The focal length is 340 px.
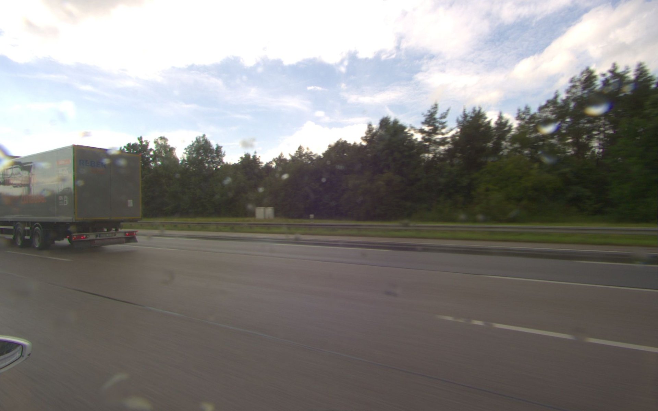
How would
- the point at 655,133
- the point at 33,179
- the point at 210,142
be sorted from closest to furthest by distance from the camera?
the point at 33,179, the point at 655,133, the point at 210,142

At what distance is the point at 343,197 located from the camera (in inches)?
1508

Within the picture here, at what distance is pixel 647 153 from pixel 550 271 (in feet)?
80.8

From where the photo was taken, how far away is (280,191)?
40.2 metres

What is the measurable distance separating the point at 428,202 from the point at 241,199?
23640mm

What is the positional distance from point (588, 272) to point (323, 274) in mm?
6583

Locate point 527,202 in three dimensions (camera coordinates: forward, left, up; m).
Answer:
(28.23, -16.65, 0.75)

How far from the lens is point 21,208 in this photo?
1546cm

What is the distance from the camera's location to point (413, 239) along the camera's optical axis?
18450mm

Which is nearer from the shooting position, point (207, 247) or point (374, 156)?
point (207, 247)

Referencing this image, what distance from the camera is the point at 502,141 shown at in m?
37.6

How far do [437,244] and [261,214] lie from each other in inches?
902

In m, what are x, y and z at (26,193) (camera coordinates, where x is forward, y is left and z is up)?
(15.12, 13.61, 0.79)

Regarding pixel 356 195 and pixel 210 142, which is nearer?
pixel 356 195

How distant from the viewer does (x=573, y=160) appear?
3341 cm

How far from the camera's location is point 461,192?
32210 mm

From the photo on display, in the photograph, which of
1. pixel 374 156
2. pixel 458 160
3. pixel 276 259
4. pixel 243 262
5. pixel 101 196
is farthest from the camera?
pixel 374 156

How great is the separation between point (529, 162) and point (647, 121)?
8.07 m

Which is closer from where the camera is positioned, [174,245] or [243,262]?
[243,262]

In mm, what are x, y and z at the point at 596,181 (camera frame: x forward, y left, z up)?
(30589, -24274, 2644)

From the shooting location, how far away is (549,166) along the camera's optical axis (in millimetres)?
31677

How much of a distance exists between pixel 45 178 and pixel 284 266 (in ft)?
39.1

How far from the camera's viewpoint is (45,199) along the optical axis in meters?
14.1
